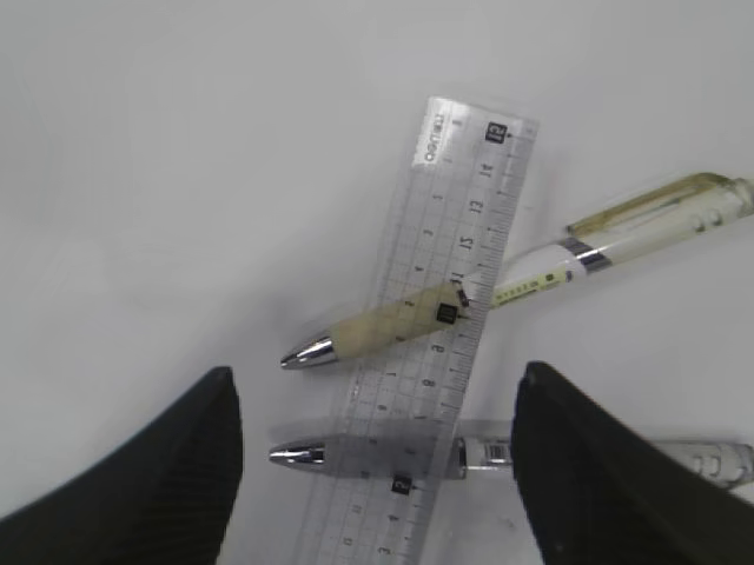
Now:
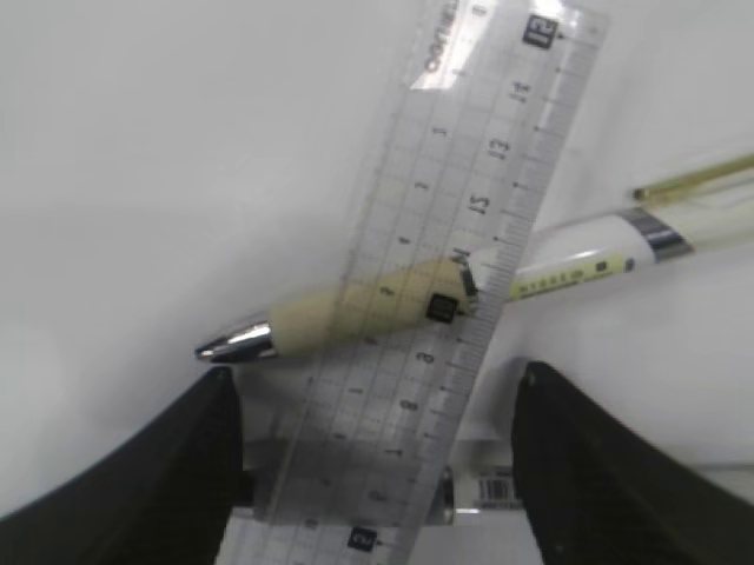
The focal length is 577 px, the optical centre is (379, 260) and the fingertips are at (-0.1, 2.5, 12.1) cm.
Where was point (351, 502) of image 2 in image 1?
[392, 456]
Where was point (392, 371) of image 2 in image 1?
[416, 359]
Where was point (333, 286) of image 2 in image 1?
[373, 302]
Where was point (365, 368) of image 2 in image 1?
[397, 358]
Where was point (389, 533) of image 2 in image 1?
[420, 479]
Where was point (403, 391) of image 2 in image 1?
[424, 373]
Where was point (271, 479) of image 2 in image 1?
[335, 443]
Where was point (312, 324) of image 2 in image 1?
[360, 329]
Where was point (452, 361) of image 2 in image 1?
[457, 350]
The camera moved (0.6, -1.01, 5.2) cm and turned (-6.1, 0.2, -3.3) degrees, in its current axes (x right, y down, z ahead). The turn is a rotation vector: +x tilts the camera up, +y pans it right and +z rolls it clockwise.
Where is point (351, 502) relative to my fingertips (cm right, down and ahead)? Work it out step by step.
Match in image 1: (392, 456)
Lens distortion: small
With the camera's turn undone = (392, 456) rotated by (6.1, -0.2, 3.3) degrees = (380, 390)
Shift in y = 390 − 502 = -112 px
Pixels from centre = 390 − 260 = 130 px
Depth = (focal length × move down − pixels from centre × move ahead) ÷ shift = (577 × (-1.01) − 130 × 5.2) ÷ (-112) = (-582.77 − 676) ÷ (-112) = -1258.77 ÷ (-112) = 11.2 cm
Right of the camera = (x − centre x) × depth ÷ focal length = (351 − 379) × 11.2 ÷ 577 = -0.5 cm
Down from the camera = (y − centre y) × depth ÷ focal length = (502 − 260) × 11.2 ÷ 577 = 4.7 cm
From the fingertips = (right, down, depth) − fingertips = (-0.5, 4.7, 11.2) − (-0.1, 2.5, 12.1) = (-0.4, 2.2, -0.9) cm
Between the fingers? maybe
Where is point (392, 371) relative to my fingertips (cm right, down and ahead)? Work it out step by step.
Match in image 1: (416, 359)
Lens distortion: small
With the camera's turn undone = (416, 359) rotated by (6.1, -0.2, 3.3) degrees = (410, 299)
Shift in y = 299 − 371 = -72 px
Pixels from centre = 299 − 260 = 39 px
Depth = (focal length × move down − pixels from centre × move ahead) ÷ shift = (577 × (-1.01) − 39 × 5.2) ÷ (-72) = (-582.77 − 202.8) ÷ (-72) = -785.57 ÷ (-72) = 10.9 cm
Right of the camera = (x − centre x) × depth ÷ focal length = (392 − 379) × 10.9 ÷ 577 = 0.2 cm
Down from the camera = (y − centre y) × depth ÷ focal length = (371 − 260) × 10.9 ÷ 577 = 2.1 cm
From the fingertips = (right, down, depth) − fingertips = (0.2, 2.1, 10.9) − (-0.1, 2.5, 12.1) = (0.3, -0.4, -1.2) cm
Between the fingers? yes
